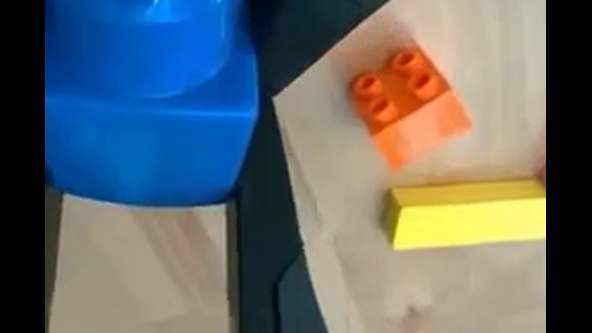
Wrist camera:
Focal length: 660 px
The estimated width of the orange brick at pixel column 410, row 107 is 1.2 inches.
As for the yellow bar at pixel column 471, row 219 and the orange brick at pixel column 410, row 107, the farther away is the yellow bar.
